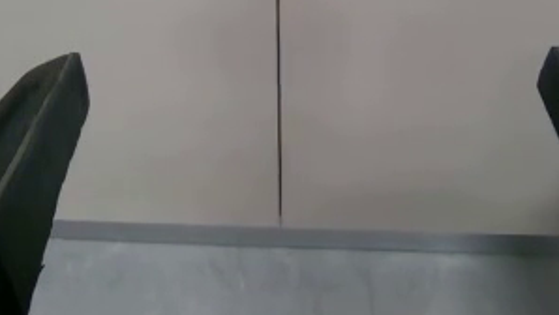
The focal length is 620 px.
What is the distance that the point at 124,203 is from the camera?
29.07 inches

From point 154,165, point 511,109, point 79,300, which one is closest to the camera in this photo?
point 511,109

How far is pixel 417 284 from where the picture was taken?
0.845 meters

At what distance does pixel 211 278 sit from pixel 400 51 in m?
0.438

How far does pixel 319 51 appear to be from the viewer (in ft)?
1.862

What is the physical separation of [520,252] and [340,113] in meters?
0.400

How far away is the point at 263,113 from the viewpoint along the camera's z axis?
62.7 centimetres

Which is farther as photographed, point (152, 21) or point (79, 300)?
point (79, 300)

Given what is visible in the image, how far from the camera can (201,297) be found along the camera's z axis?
83.4 centimetres

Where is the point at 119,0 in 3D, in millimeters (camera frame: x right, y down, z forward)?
(-141, -138, 532)

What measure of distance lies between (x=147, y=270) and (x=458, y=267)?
422 mm

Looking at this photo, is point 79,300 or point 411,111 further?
point 79,300

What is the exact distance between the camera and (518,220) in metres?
0.732

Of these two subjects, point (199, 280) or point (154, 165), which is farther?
point (199, 280)

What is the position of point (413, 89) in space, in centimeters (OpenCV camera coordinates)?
(12.8, -6.7, 59.6)

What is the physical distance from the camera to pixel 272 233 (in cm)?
85.7

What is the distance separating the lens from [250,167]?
0.687m

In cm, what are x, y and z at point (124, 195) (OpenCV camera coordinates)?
(-18.1, 4.3, 72.8)

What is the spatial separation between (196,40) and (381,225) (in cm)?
33.3

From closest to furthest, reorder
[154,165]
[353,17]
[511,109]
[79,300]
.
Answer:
[353,17]
[511,109]
[154,165]
[79,300]

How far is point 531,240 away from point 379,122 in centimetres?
35.9

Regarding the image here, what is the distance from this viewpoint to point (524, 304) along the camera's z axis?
0.820m

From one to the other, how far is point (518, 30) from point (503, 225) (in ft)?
0.916
